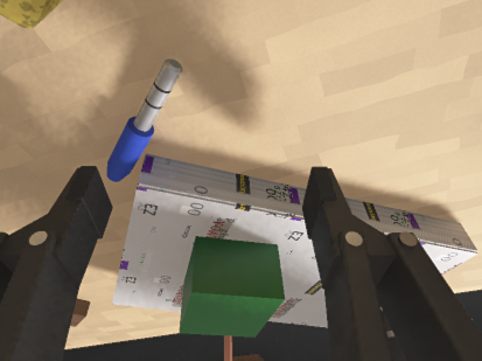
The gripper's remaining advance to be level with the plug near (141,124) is 1.2 centimeters.
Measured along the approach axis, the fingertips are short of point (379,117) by 2.2 centimeters.
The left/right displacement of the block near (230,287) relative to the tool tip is 0.9 centimeters to the right.
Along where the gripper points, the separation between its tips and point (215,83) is 2.0 centimeters.
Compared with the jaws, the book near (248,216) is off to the right.
